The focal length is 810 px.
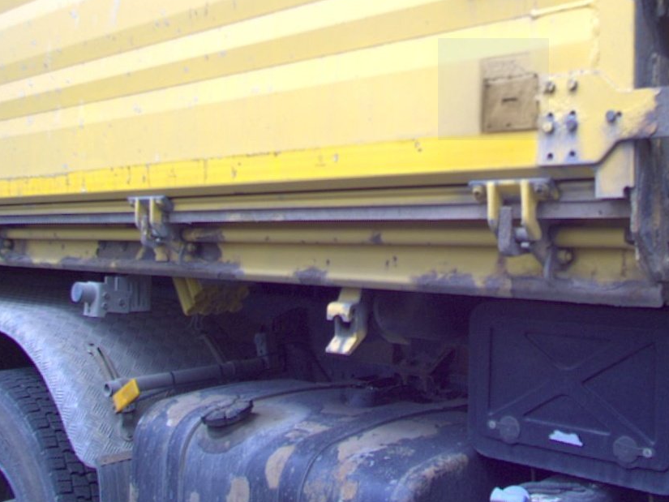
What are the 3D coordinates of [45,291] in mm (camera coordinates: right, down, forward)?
(-979, 133, 2826)

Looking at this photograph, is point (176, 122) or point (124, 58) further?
point (176, 122)

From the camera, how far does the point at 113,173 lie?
239 cm

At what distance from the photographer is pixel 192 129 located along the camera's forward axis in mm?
1916

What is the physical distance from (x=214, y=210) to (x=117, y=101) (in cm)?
31

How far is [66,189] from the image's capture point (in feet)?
8.02

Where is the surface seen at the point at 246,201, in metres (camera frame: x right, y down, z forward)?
(-0.17, -0.09, 1.57)

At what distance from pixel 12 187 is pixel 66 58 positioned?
74cm

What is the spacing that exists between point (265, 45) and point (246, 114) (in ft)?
0.53

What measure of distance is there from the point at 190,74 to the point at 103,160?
372 millimetres

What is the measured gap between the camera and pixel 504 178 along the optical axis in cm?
131

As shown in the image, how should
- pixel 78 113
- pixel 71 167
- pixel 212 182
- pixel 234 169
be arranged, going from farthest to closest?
pixel 71 167
pixel 234 169
pixel 78 113
pixel 212 182

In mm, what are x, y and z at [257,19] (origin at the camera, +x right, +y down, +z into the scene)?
(-176, -517, 1857)

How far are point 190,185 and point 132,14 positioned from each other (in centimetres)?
39

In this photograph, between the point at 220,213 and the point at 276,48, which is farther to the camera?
the point at 276,48

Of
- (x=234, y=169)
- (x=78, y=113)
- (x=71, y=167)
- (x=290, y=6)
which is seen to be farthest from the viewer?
(x=71, y=167)

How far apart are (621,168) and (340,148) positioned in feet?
2.51

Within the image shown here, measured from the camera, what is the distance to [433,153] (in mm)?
1684

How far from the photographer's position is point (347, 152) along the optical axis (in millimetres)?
1802

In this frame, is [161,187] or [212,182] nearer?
[212,182]

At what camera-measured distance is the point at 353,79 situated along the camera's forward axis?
1785 millimetres

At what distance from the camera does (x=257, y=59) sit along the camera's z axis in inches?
73.2

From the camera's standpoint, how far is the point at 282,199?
1.68 metres
